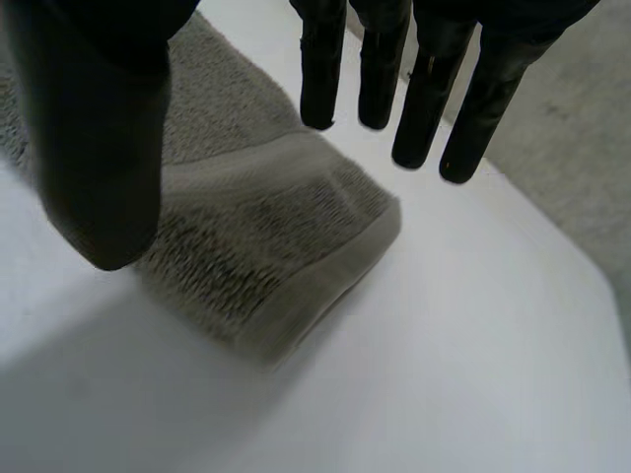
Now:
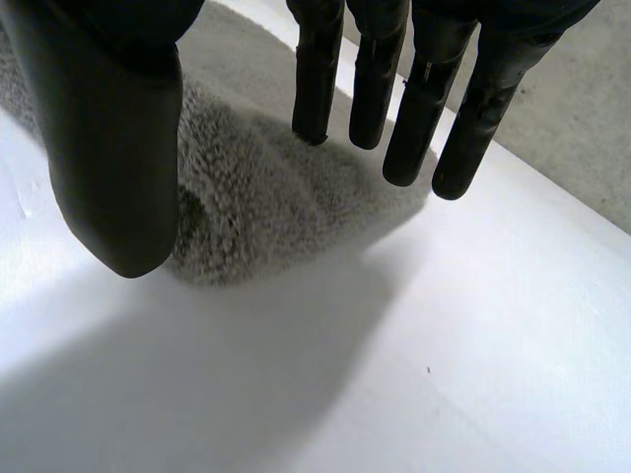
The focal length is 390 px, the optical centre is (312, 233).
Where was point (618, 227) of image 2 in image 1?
[505, 176]
